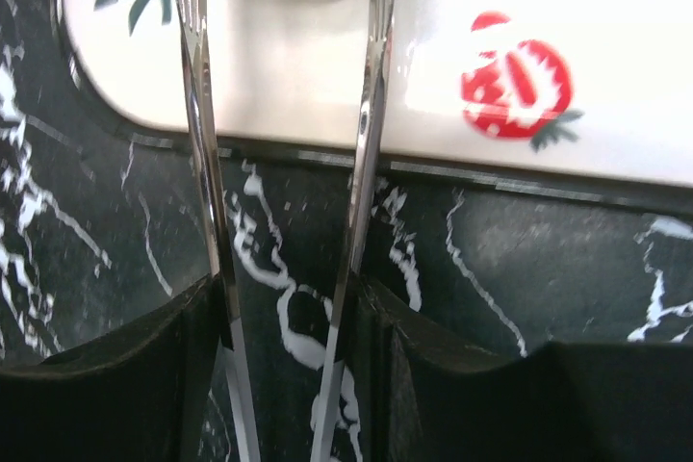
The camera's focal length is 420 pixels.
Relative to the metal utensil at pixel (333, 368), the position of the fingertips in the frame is higher.
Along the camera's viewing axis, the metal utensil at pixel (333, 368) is 158mm out.
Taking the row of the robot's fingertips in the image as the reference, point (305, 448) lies below it.
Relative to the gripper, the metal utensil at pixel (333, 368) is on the right.
